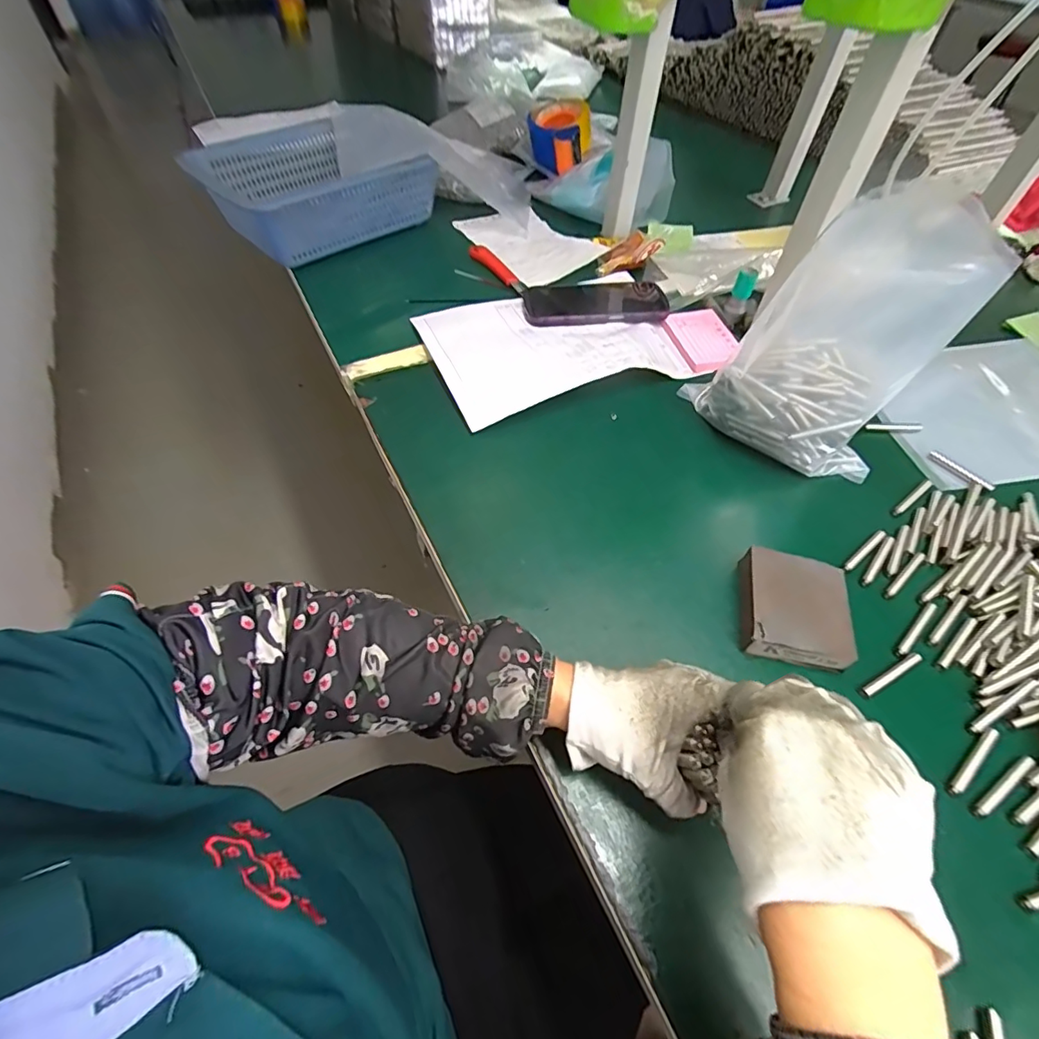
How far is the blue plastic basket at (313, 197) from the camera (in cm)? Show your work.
Edge pixels: (222, 212), (436, 163)
True span ≈ 30.9 cm
Span in the image = √((436 − 222)² + (212 − 163)²) = 220 px
Focal length ≈ 510 px
Depth = focal length × true span / span in the image = 510 × 30.9 / 220 = 71.6 cm
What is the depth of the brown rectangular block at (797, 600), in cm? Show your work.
Edge pixels: (795, 555), (795, 665)
True span ≈ 8.1 cm
Span in the image = 665 − 555 = 110 px
Depth = focal length × true span / span in the image = 510 × 8.1 / 110 = 37.6 cm
